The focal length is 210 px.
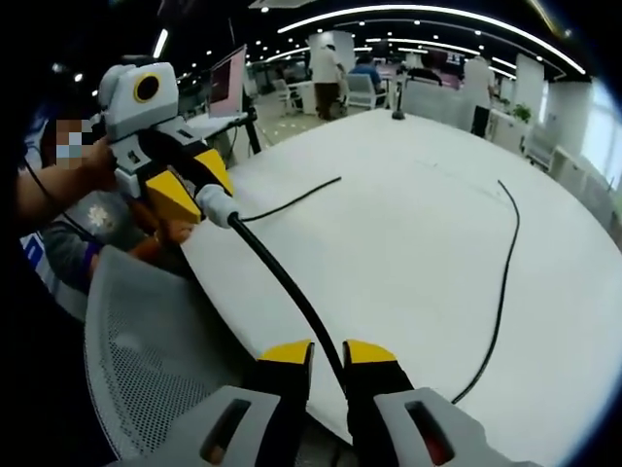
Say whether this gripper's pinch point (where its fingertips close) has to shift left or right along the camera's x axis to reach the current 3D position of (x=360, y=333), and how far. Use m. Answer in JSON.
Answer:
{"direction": "right", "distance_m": 0.044}

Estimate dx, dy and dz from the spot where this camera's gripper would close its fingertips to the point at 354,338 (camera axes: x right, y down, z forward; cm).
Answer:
(3.6, 5.2, 9.7)

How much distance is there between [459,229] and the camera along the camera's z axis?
318 millimetres

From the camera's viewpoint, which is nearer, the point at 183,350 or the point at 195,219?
the point at 195,219

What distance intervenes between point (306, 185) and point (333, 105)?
3463 millimetres

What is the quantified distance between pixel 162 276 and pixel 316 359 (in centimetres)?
27.4

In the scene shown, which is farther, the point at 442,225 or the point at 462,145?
the point at 462,145

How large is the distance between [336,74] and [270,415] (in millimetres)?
3710

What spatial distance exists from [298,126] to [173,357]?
3.573m

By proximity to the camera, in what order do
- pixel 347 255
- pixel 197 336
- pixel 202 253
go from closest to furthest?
pixel 197 336, pixel 347 255, pixel 202 253

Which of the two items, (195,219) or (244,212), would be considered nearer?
(195,219)

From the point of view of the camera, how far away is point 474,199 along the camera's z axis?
14.56 inches

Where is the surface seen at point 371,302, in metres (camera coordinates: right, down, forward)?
(0.066, 0.078, 0.252)

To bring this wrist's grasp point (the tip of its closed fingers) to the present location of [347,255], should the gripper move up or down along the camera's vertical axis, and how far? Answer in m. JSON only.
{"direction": "up", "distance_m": 0.041}

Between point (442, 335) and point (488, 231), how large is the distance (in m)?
0.246

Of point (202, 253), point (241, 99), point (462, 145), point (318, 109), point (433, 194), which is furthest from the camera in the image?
point (318, 109)

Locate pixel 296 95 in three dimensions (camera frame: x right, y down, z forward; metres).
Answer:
(-0.479, -2.987, 3.418)

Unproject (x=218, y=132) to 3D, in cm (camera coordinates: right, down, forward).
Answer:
(-29.7, -31.7, 48.3)

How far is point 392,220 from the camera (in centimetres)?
34.9

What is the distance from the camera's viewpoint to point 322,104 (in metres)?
2.982

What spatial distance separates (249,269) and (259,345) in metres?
0.126

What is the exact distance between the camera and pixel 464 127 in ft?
2.630

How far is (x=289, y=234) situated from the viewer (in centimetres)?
35.2

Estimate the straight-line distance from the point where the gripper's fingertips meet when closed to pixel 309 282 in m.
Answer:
0.158

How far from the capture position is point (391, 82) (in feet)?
7.780

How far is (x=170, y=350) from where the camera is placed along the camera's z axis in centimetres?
17.3

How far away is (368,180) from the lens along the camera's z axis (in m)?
0.443
